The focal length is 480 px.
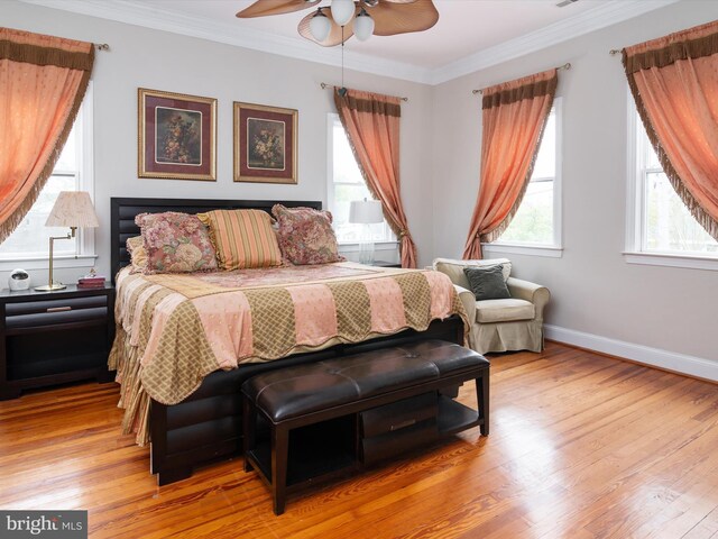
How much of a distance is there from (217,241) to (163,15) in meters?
2.07

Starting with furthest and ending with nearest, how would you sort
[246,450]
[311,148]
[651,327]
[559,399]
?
[311,148] > [651,327] > [559,399] > [246,450]

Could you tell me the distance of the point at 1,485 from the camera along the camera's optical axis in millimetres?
2146

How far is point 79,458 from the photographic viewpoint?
7.91 feet

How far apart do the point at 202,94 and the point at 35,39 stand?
1269 mm

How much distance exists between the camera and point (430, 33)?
4613 mm

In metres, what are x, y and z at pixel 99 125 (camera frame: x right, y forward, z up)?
(-2.14, 3.92, 1.19)

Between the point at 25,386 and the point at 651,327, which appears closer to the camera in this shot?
the point at 25,386

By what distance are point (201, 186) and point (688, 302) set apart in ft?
13.8

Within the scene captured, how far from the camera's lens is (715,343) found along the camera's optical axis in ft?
11.6

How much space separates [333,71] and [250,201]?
1748mm

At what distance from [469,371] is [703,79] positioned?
9.27 feet

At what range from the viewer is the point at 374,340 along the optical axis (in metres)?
2.87

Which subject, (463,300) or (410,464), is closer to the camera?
(410,464)

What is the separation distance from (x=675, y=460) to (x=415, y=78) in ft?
15.5

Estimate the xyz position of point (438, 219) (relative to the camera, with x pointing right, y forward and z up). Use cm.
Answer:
(99, 596, 62)

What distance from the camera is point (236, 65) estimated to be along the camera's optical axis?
14.8 ft

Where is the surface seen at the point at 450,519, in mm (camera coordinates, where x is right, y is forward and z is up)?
(372, 1941, -1016)

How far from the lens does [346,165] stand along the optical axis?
17.4 feet

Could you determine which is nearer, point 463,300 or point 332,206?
point 463,300

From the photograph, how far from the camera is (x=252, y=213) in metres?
3.97

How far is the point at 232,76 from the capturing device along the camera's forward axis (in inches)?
177

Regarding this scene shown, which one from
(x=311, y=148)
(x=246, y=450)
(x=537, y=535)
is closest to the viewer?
(x=537, y=535)
